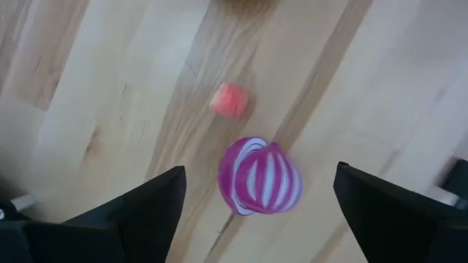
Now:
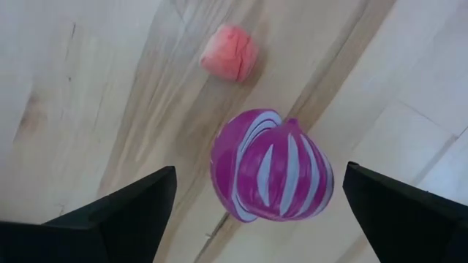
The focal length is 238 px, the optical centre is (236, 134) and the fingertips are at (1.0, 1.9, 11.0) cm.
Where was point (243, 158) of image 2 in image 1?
[238, 170]
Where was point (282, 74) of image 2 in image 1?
[266, 112]
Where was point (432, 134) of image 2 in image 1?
[378, 150]
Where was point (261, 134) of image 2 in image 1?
[251, 153]
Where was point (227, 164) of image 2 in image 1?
[227, 174]
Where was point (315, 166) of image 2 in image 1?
[285, 174]
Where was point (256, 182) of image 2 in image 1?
[246, 186]
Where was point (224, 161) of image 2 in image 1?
[225, 172]
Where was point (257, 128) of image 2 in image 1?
[248, 150]
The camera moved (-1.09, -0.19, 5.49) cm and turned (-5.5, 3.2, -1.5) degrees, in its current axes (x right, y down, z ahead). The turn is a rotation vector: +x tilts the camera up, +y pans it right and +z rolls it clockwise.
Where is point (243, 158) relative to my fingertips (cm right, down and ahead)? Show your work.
Same point in image 1: (238, 170)
Lens distortion: small
Corrected for the turn = (238, 170) rotated by (5.5, -3.2, 1.5) degrees = (224, 147)
Shift in x = 224 - 243 = -19 px
Pixels from centre = 224 - 236 = -12 px
Depth = (focal length * move right - pixels from centre * move ahead) / shift = (238 * (-1.09) - (-12) * 5.49) / (-19) = (-259.42 - (-65.88)) / (-19) = -193.54 / (-19) = 10.2 cm
Right of the camera = (x - centre x) * depth / focal length = (243 - 236) * 10.2 / 238 = 0.3 cm
Down from the camera = (y - centre y) * depth / focal length = (158 - 134) * 10.2 / 238 = 1.0 cm
Offset = (right, down, depth) - fingertips = (0.3, 1.0, 10.2) - (1.0, 1.9, 11.0) = (-0.7, -0.9, -0.8) cm
Between the fingers? maybe
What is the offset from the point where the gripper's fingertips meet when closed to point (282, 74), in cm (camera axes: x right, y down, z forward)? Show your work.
Same point in image 1: (266, 112)
Lens distortion: small
Corrected for the turn = (266, 112) rotated by (5.5, -3.2, 1.5) degrees = (254, 89)
Shift in x = 254 - 282 = -28 px
Pixels from centre = 254 - 236 = 18 px
Depth = (focal length * move right - pixels from centre * move ahead) / shift = (238 * (-1.09) - 18 * 5.49) / (-28) = (-259.42 - 98.82) / (-28) = -358.24 / (-28) = 12.8 cm
Right of the camera = (x - centre x) * depth / focal length = (282 - 236) * 12.8 / 238 = 2.5 cm
Down from the camera = (y - centre y) * depth / focal length = (74 - 134) * 12.8 / 238 = -3.2 cm
Offset = (right, down, depth) - fingertips = (2.5, -3.2, 12.8) - (1.0, 1.9, 11.0) = (1.5, -5.1, 1.8) cm
Between the fingers? no
